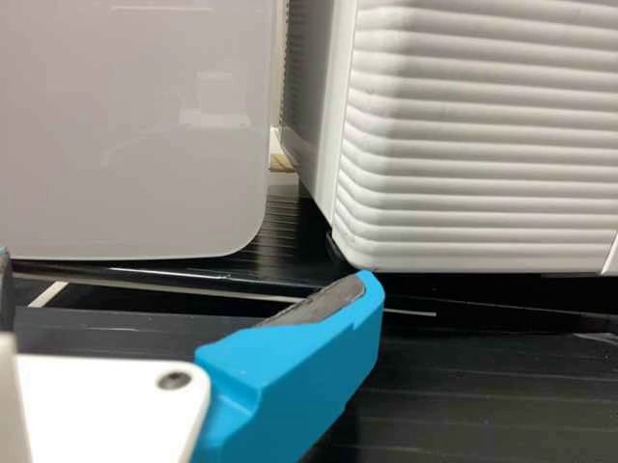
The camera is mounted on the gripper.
depth of the spot at pixel <449, 381>
[1] 480 mm
[2] 107 mm
[3] 226 mm
[4] 50 mm
Answer:
3
Could you figure out which of the spot at pixel <201, 362> and the spot at pixel <20, 214> is farther away?
[1] the spot at pixel <20, 214>
[2] the spot at pixel <201, 362>
Answer:
1
Tell me how far into the scene the spot at pixel <241, 426> sits, measured from the camera.
[1] 129 mm
[2] 44 mm
[3] 26 mm
[4] 75 mm
Answer:
4
